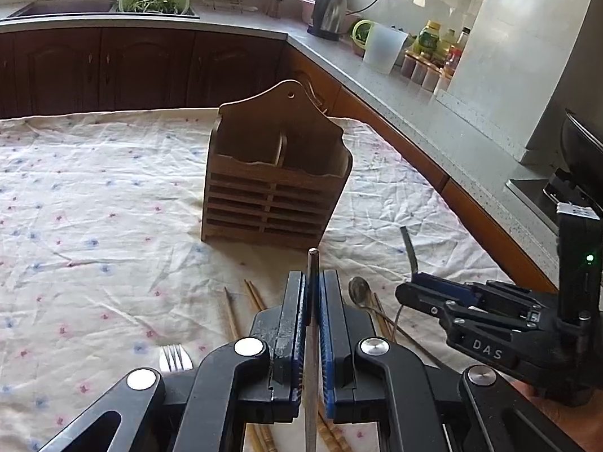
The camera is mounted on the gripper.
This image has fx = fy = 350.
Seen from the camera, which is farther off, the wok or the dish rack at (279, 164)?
The wok.
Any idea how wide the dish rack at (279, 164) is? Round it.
15cm.
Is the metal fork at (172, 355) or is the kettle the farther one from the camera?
The kettle.
